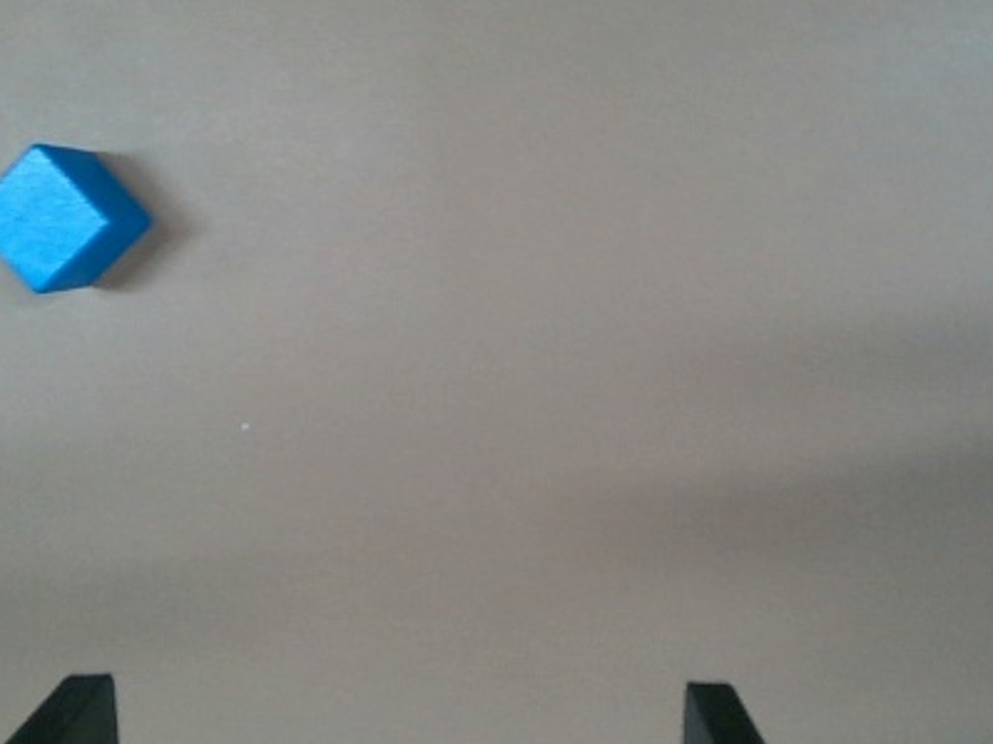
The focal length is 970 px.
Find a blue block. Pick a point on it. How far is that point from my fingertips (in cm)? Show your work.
Where the fingertips would meet: pixel (410, 705), depth ≈ 16.4 cm
Blue block: pixel (55, 215), depth ≈ 42.2 cm
Ahead = object depth - fingertip depth = 42.2 - 16.4 = 25.8 cm
Right of the fingertips ≈ -17.3 cm
Down from the fingertips ≈ -12.1 cm
Straight-line distance = √(ahead² + right² + down²) = √(25.8² + (-17.3)² + (-12.1)²) = 33.3 cm
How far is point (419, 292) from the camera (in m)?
0.468
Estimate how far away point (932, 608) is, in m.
0.477
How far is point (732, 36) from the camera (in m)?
0.443
